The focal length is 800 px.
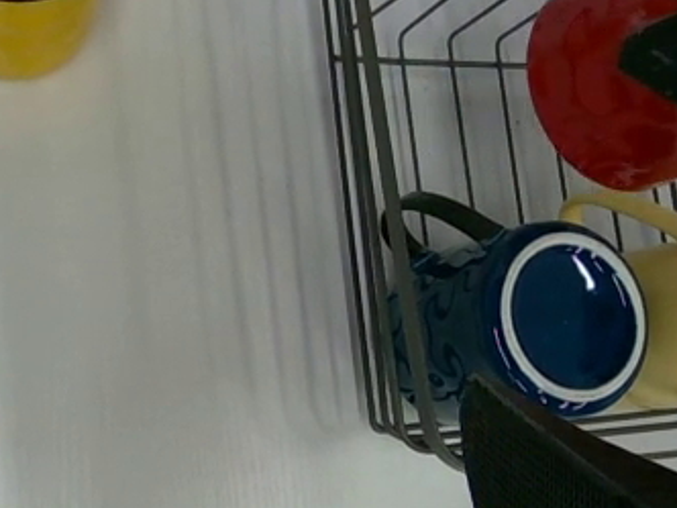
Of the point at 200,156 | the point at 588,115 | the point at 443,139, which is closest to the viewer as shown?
the point at 588,115

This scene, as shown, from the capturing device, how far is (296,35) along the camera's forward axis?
0.442 m

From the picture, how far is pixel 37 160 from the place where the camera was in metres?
0.374

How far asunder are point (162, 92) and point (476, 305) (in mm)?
192

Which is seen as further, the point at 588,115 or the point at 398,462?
the point at 398,462

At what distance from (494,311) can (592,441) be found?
0.214m

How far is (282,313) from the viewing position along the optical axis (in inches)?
16.00

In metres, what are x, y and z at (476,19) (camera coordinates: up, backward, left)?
(0.135, -0.484, -0.078)

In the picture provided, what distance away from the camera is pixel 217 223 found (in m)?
0.403

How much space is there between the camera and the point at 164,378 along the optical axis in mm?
377

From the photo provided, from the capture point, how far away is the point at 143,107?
40.0 cm

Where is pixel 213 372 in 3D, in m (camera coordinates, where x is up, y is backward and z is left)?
(-0.058, -0.386, 0.062)

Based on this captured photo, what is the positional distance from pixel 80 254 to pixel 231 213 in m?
0.079

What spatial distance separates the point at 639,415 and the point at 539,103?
22.6cm

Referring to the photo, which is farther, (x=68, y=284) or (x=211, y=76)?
(x=211, y=76)

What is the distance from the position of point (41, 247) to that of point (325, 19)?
201 mm

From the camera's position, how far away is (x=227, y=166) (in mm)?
411

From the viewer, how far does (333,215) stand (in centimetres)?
42.9

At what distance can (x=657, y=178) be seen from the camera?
313 millimetres

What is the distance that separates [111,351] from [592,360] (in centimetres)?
21.2

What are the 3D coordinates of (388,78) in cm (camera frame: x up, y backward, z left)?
(9.7, -45.7, -2.6)

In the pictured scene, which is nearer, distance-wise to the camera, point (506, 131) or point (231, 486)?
point (231, 486)

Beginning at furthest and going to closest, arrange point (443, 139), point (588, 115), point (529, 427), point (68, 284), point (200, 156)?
point (443, 139) > point (200, 156) > point (68, 284) > point (588, 115) > point (529, 427)
